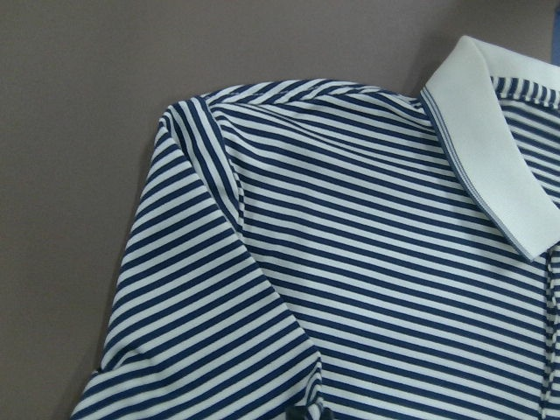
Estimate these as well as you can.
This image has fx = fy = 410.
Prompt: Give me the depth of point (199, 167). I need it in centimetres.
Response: Approx. 18.7 centimetres.

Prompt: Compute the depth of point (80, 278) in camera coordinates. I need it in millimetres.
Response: Approx. 182 millimetres.

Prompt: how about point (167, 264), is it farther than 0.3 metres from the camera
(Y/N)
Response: N.

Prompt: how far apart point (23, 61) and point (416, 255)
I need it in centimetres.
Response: Approx. 21.6 centimetres.

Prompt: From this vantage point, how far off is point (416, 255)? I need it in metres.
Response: Approx. 0.203 metres.

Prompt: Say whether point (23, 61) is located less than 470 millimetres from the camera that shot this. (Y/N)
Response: Y.

